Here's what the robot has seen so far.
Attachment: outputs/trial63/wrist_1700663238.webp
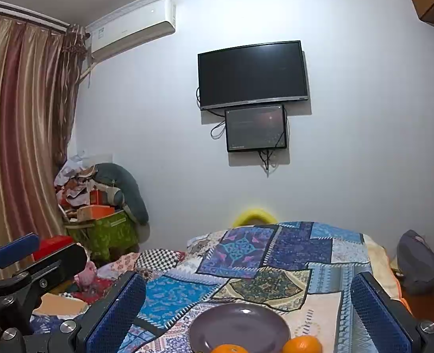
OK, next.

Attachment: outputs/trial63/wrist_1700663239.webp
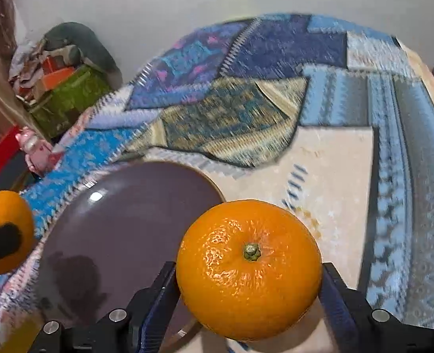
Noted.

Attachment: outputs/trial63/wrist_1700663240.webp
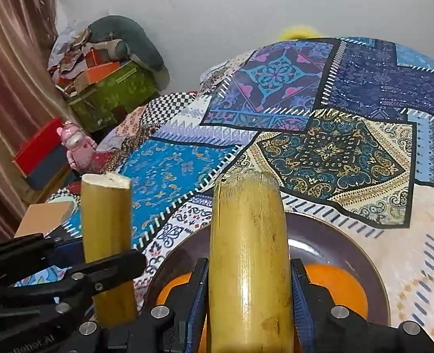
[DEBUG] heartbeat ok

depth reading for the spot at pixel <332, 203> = 0.2 m
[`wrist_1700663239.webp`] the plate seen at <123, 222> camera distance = 0.2 m
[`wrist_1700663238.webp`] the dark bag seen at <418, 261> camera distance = 1.1 m
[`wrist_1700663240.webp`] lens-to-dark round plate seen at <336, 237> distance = 0.2 m
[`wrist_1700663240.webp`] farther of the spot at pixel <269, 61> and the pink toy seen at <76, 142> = The pink toy seen at <76, 142>
